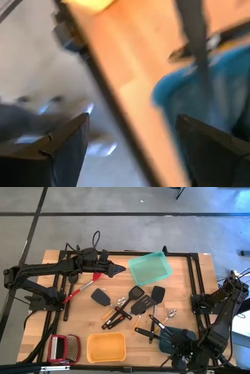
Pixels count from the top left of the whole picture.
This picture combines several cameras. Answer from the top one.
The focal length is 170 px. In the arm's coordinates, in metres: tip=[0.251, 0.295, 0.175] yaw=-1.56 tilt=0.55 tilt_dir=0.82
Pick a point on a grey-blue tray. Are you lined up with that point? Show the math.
Grey-blue tray: at (224, 89)
Where the gripper would land: (169, 105)
Error right in the picture ≈ 0.076 m
Error up in the picture ≈ 0.025 m
Picture right, in the arm's axes = (cos(yaw), sin(yaw)) = (cos(-1.56), sin(-1.56)) = (0.011, -1.000)
Picture up, in the arm's axes = (-sin(yaw), cos(yaw)) = (1.000, 0.011)
Move = error right · picture right + error up · picture up = 0.076 · (0.011, -1.000) + 0.025 · (1.000, 0.011) = (0.026, -0.076) m
Goal = tip + move = (0.251, 0.295) + (0.026, -0.076) = (0.277, 0.219) m
Distance to move = √(0.026² + (-0.076)²) = 0.080 m
Lined up (within 0.02 m)? 0.080 ≥ 0.02, so no
